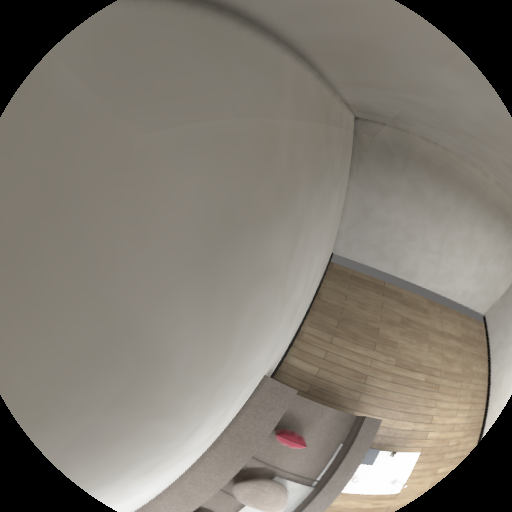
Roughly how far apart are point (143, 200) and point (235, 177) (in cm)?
14.5

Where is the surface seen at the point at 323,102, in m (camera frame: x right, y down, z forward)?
(0.265, -0.602, 0.464)

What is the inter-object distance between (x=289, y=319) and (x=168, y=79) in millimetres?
1332

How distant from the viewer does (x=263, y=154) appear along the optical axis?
0.280m

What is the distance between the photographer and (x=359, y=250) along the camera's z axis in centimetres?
318.4

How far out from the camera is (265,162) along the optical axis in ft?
0.968

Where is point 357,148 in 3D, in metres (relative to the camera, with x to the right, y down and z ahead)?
(1.584, -1.678, 2.057)

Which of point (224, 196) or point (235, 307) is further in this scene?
point (235, 307)

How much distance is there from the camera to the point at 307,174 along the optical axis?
526mm

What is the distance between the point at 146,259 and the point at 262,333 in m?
0.623

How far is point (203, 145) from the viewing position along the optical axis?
172 millimetres

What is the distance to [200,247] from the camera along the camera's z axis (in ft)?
0.760

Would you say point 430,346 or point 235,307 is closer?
point 235,307

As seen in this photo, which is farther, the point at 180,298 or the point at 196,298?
the point at 196,298

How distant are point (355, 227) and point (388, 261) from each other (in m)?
1.054

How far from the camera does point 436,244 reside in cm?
200.1

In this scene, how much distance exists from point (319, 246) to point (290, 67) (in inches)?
47.52

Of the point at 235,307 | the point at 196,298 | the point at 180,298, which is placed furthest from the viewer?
the point at 235,307

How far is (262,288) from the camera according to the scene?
1.619 feet

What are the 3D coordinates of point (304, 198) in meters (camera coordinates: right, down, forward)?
(0.169, -0.200, 0.572)

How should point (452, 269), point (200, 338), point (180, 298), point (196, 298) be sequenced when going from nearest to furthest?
1. point (180, 298)
2. point (196, 298)
3. point (200, 338)
4. point (452, 269)

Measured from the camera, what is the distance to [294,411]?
1307mm

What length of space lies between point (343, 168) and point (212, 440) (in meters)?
2.708
